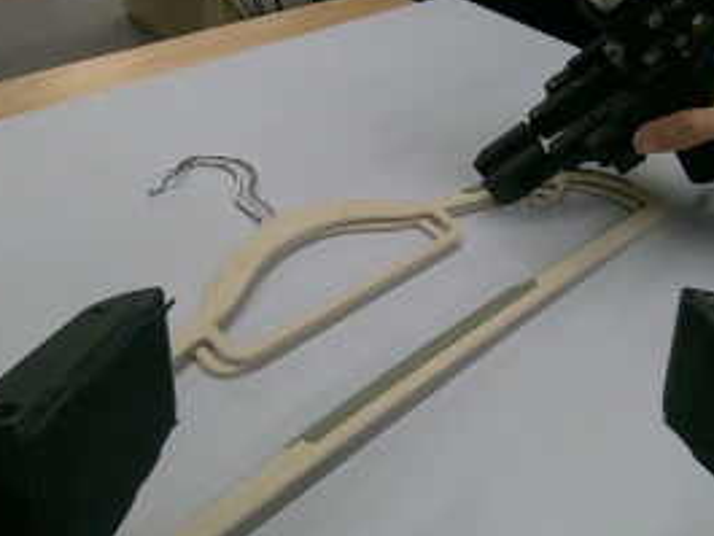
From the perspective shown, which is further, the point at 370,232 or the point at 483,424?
the point at 370,232

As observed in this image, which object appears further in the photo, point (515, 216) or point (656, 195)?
point (656, 195)

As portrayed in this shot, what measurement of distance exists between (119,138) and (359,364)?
23.0 cm

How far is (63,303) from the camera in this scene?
275 millimetres

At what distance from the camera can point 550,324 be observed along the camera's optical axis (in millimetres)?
292

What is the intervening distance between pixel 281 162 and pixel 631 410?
245 millimetres

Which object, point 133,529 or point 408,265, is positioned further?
point 408,265

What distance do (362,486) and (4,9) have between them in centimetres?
226.6

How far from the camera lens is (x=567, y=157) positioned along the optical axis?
0.33 m

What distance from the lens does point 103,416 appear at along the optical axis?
0.241 feet

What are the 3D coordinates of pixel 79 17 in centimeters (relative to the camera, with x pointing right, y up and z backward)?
(-91.4, 82.5, -193.9)

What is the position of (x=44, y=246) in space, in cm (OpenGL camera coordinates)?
(-16.1, 1.1, -30.0)

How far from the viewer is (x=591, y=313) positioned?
30.0 centimetres

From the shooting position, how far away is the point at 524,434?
0.24 metres

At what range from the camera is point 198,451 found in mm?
226

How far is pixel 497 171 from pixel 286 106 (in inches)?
6.56

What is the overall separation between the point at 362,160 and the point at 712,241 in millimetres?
223

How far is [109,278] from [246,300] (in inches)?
2.73

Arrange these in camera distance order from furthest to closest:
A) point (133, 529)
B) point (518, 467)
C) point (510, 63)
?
point (510, 63) > point (518, 467) > point (133, 529)

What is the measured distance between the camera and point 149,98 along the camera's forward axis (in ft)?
1.38

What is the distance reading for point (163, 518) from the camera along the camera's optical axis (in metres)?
0.21

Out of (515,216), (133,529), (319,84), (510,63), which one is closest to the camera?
(133,529)

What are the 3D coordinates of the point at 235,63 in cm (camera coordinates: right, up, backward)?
(-9.7, 16.4, -47.1)
